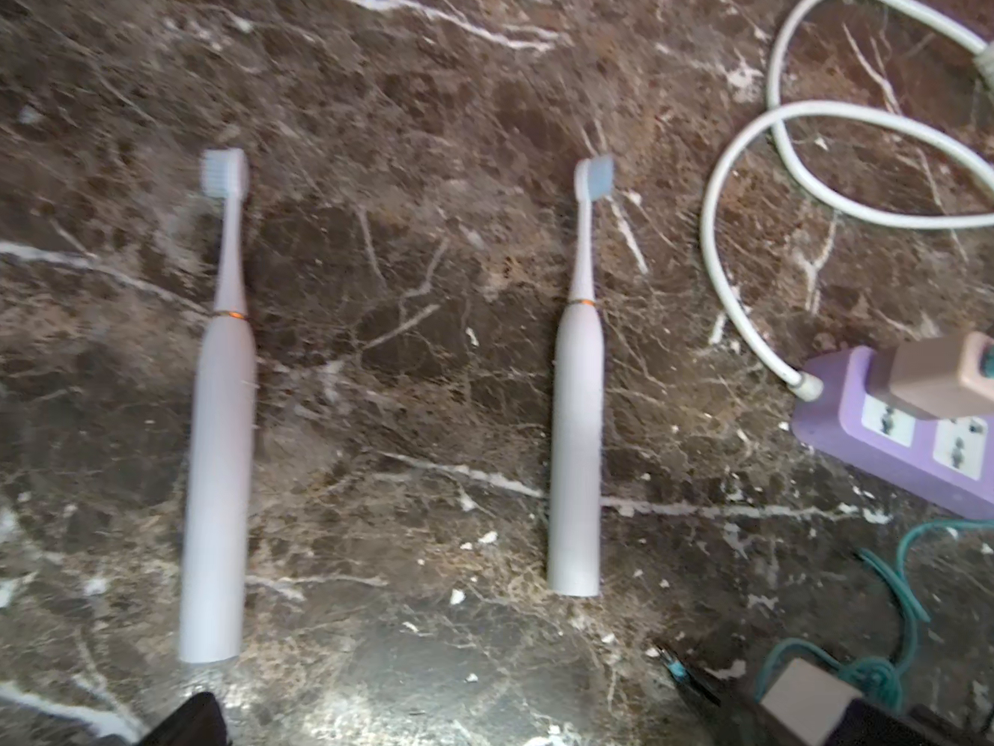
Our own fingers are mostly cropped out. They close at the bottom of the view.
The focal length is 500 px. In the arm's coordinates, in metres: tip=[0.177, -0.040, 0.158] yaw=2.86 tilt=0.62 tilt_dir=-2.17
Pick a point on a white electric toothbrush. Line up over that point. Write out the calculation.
White electric toothbrush: at (221, 428)
Where the gripper would land: (397, 584)
Gap right in the picture: about -0.075 m
Gap up in the picture: about 0.067 m
Picture right, in the arm's axes = (cos(yaw), sin(yaw)) = (cos(2.86), sin(2.86)) = (-0.961, 0.278)
Picture up, in the arm's axes = (-sin(yaw), cos(yaw)) = (-0.278, -0.961)
Move = gap right * picture right + gap up * picture up = -0.075 * (-0.961, 0.278) + 0.067 * (-0.278, -0.961) = (0.053, -0.085) m
New position = tip + move = (0.177, -0.040) + (0.053, -0.085) = (0.230, -0.125) m
Distance to move = sqrt(0.053^2 + (-0.085)^2) = 0.100 m
Lined up already (within 0.02 m)? 0.100 >= 0.02, so no
